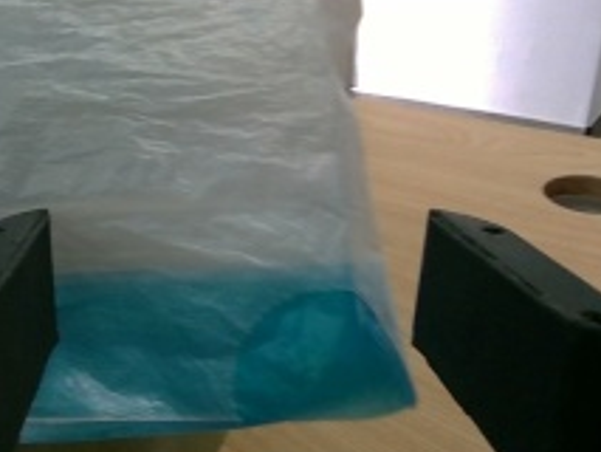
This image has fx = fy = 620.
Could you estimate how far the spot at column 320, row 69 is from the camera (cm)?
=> Roughly 14.6 cm from the viewpoint.
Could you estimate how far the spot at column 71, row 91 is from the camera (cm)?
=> Roughly 13.1 cm from the viewpoint.
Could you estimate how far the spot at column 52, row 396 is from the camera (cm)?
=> Roughly 11.1 cm from the viewpoint.
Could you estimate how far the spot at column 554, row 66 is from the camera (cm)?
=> Roughly 175.3 cm from the viewpoint.
